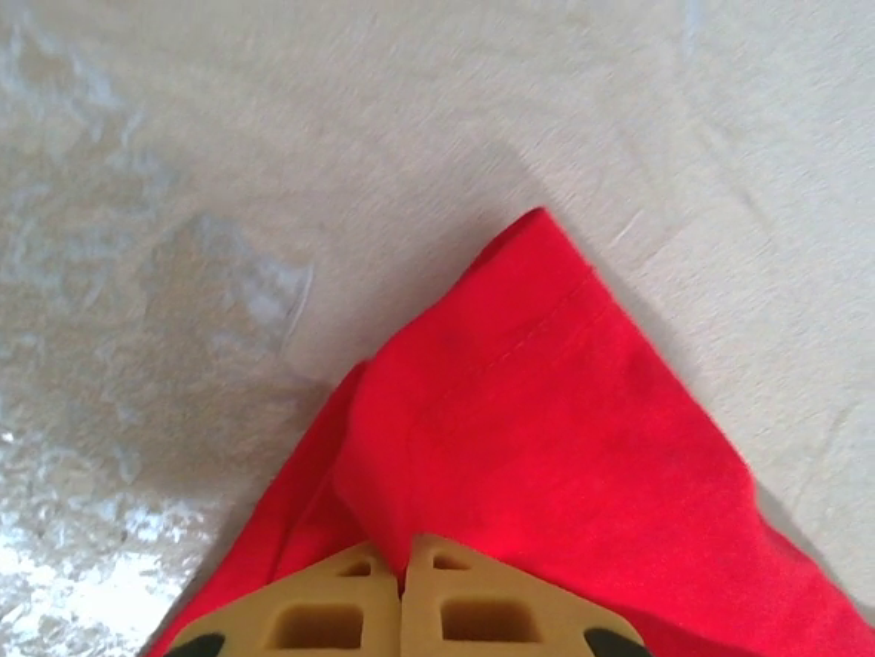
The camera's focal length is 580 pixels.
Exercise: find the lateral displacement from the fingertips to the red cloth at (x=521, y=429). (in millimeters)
Right by 25 millimeters
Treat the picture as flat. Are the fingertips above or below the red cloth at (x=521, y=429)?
Below
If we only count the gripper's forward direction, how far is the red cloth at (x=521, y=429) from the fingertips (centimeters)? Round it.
3 centimeters
